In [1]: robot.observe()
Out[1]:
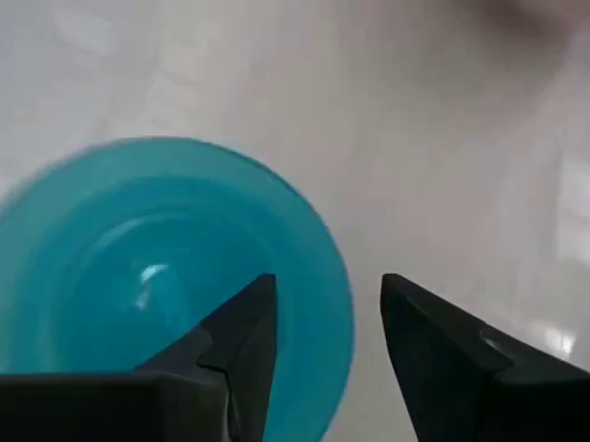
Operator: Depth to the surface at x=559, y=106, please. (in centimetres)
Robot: About 25.3 centimeters.
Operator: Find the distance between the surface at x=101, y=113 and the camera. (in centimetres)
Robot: About 16.1 centimeters.
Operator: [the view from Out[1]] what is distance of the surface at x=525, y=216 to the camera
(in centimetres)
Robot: About 21.8 centimeters.
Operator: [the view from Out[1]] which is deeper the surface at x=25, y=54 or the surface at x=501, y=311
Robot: The surface at x=501, y=311.
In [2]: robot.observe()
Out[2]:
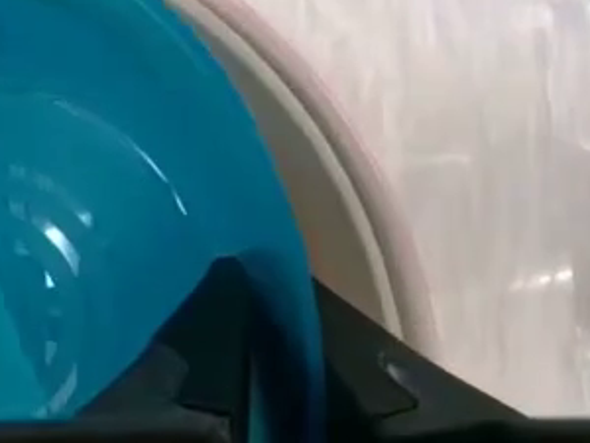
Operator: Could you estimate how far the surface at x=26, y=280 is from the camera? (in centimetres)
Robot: About 11.3 centimeters.
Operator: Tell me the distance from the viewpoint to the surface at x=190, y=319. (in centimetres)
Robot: About 8.1 centimeters.
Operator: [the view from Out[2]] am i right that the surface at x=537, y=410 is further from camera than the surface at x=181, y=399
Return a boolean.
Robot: True
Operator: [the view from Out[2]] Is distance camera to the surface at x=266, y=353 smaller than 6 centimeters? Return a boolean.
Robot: False
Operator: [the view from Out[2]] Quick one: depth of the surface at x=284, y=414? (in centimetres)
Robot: About 8.9 centimeters.
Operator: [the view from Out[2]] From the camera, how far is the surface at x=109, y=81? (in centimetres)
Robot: About 10.3 centimeters.
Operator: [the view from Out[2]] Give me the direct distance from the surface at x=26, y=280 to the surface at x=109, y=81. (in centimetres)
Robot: About 4.1 centimeters.
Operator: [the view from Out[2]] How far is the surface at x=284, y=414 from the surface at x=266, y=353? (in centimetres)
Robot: About 0.9 centimeters.
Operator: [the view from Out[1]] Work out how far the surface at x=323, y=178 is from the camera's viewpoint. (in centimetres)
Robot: About 18.4 centimeters.
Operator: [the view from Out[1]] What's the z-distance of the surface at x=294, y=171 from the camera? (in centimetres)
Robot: About 18.1 centimeters.
